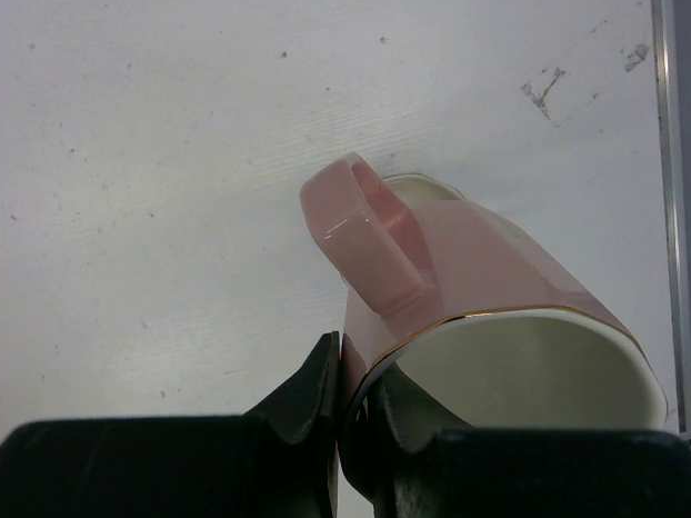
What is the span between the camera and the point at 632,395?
12.2 centimetres

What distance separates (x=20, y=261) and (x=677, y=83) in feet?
1.801

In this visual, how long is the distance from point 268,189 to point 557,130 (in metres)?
0.235

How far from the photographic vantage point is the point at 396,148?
0.345 metres

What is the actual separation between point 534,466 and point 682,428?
524mm

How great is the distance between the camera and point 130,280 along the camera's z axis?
360mm

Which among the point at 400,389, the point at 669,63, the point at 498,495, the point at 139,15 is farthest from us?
the point at 669,63

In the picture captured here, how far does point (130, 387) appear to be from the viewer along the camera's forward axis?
14.98 inches

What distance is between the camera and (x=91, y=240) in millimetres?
352

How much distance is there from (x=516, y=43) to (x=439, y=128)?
8.5 centimetres

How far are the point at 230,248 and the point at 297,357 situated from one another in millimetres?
109

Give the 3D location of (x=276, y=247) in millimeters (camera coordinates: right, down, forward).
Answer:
(-56, -9, 358)

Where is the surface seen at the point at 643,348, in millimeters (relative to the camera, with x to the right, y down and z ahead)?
(275, 83, 391)

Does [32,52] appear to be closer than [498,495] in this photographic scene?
No

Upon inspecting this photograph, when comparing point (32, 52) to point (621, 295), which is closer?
point (32, 52)

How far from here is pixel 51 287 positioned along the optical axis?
359 mm

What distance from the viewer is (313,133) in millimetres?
340

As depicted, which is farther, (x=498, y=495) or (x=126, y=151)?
(x=126, y=151)

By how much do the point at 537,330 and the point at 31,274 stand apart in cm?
38.2

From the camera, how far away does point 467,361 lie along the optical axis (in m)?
0.162

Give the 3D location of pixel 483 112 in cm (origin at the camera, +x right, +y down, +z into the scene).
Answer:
(10.8, -11.4, 34.1)

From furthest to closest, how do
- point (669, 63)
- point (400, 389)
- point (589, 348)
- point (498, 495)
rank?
1. point (669, 63)
2. point (589, 348)
3. point (400, 389)
4. point (498, 495)

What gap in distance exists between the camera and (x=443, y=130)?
1.125 feet
